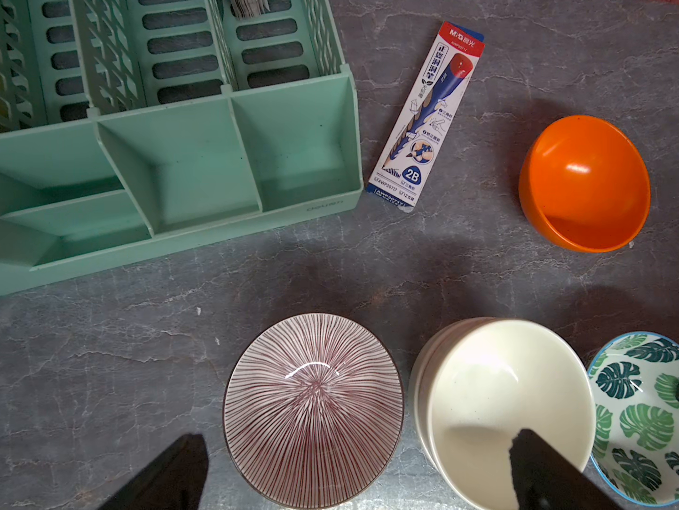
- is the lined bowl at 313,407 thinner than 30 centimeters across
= yes
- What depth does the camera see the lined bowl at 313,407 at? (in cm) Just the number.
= 24.3
